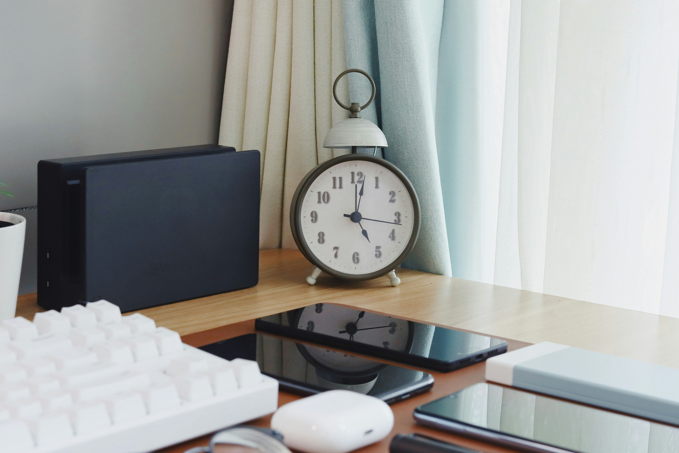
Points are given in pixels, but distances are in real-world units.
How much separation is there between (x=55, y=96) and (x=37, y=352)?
64 cm

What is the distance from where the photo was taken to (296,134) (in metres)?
1.41

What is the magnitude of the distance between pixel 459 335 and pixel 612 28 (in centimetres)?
56

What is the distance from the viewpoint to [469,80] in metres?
1.39

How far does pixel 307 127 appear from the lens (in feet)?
4.60

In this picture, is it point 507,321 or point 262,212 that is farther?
point 262,212

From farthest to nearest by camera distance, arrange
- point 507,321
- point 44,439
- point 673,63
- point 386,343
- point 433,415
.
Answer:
point 673,63
point 507,321
point 386,343
point 433,415
point 44,439

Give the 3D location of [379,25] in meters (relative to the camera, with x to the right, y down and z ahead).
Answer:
(0.06, -0.28, 1.31)

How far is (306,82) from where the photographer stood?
140cm

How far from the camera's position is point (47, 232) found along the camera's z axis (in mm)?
1046

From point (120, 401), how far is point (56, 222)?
1.63 feet

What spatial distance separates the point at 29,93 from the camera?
1.19 meters

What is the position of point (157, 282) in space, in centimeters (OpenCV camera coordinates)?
(-21, 6, 107)

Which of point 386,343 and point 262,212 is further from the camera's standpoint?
point 262,212

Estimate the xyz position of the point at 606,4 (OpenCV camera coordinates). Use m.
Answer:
(0.35, -0.29, 1.26)

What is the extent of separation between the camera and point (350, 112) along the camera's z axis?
1273 millimetres

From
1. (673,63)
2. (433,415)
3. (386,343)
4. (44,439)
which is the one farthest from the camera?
(673,63)

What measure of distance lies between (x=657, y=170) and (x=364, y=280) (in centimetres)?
42

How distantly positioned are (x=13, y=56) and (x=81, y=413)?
0.74 meters

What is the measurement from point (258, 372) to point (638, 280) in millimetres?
768

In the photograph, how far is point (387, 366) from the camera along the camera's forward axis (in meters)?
0.81

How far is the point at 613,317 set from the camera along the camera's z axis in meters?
1.08

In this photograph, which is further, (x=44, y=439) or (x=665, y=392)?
(x=665, y=392)
